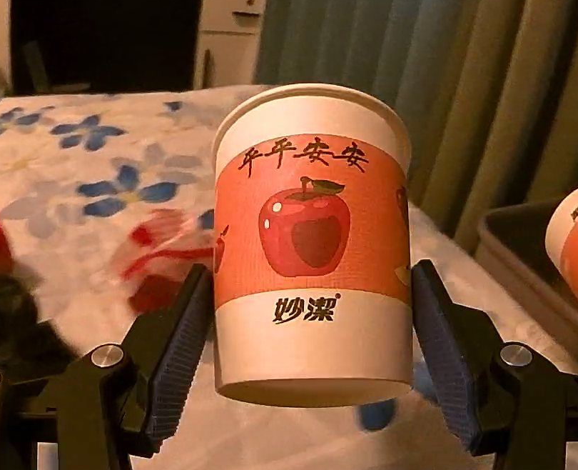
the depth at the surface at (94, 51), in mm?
Roughly 1430 mm.
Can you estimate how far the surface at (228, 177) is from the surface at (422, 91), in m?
My estimate is 0.605 m.
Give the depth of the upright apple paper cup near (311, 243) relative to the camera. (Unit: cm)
About 10.4 cm.
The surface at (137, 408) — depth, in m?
0.071 m, roughly.
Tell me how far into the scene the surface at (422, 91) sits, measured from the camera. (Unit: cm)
Around 64.3 cm.
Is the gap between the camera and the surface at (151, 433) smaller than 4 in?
yes
